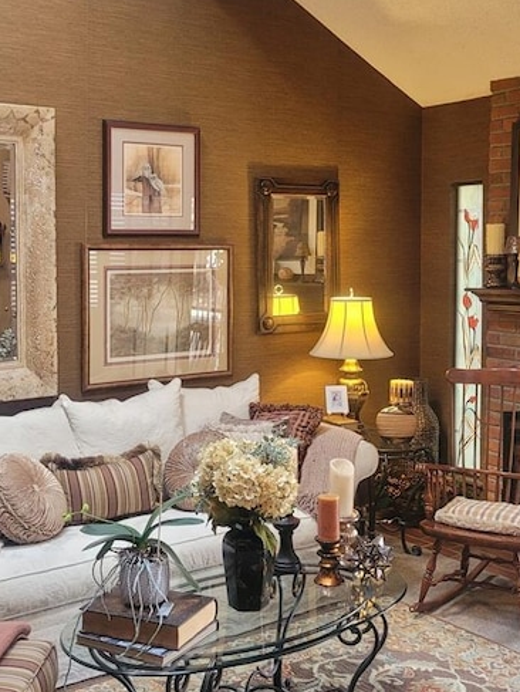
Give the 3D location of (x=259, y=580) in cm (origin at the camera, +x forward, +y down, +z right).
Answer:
(273, 71, 0)

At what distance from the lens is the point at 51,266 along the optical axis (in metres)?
4.07

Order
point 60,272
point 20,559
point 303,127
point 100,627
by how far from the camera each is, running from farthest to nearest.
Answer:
point 303,127
point 60,272
point 20,559
point 100,627

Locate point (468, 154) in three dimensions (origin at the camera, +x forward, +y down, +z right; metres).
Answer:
(5.12, -1.16, 1.26)

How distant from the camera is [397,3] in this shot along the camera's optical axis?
443 cm

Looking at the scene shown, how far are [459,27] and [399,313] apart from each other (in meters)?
1.80

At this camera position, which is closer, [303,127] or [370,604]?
[370,604]

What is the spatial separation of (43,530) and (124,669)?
1122 mm

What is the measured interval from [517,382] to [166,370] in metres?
1.76

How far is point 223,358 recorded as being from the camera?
15.4 feet

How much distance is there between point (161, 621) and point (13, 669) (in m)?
0.40

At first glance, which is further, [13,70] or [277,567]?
[13,70]

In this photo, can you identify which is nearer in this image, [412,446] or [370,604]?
[370,604]

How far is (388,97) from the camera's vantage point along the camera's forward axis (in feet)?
17.2

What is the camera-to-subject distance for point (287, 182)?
4.86m

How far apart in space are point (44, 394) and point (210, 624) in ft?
6.02

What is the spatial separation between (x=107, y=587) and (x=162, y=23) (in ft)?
9.32

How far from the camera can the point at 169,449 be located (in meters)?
4.21

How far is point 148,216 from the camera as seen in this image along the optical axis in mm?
4371

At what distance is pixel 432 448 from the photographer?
525cm

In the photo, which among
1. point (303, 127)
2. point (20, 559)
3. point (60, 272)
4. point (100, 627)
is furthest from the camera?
point (303, 127)

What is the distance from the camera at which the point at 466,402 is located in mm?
5292

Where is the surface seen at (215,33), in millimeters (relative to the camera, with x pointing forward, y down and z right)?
(4492, -1677, -241)
